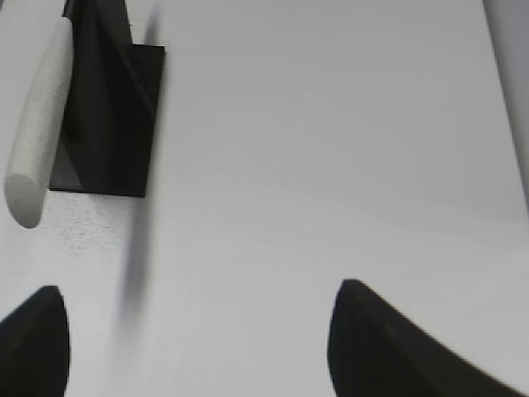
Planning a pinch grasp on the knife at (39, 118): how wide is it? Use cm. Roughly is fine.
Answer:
2 cm
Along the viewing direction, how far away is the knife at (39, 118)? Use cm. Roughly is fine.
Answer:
28 cm
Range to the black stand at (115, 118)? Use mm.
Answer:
423 mm
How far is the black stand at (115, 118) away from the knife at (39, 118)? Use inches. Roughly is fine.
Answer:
6 in
